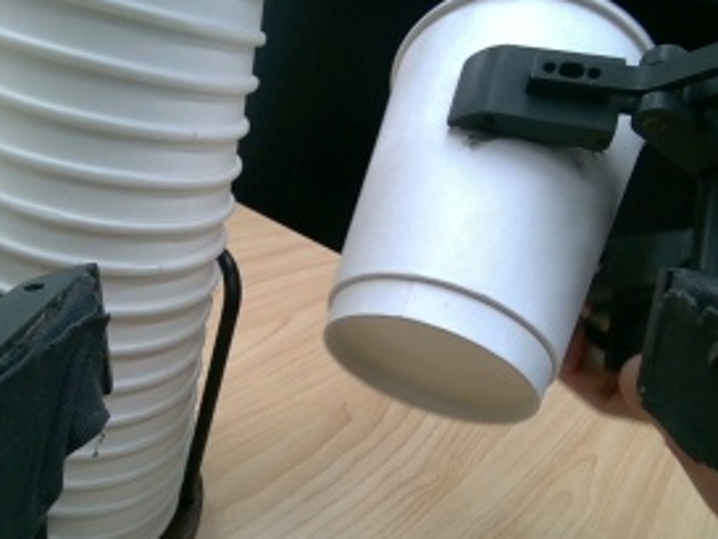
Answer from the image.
Note to self: check how much farther point x=550, y=498 is from the camera than point x=82, y=224. Answer in centimetres. Roughly is fine.
Answer:
18 centimeters
Please report the distance between the lens and point x=479, y=332. Answer in centimetres. Roughly is fine.
Answer:
13 centimeters
Could you check if point x=572, y=537 is closer to the camera than 16 centimeters?
Answer:
No
What depth would a depth sensor at the camera report for point x=40, y=448, in centimetres? Roughly is fine.
Answer:
7 centimeters
What depth does the camera see point x=516, y=443 at, in centimetres? Roughly is fine.
Answer:
37 centimeters
I want to know how far point x=545, y=487 is from the camera. Answer in centimetres. Roughly is fine.
Answer:
34 centimeters
need distance point x=545, y=487 to point x=572, y=537
Answer in centimetres. Roughly is fine.
Answer:
4 centimeters
Let me check the distance from point x=40, y=448 to point x=82, y=224. Answer in centimetres. Roughly is fine.
Answer:
9 centimeters
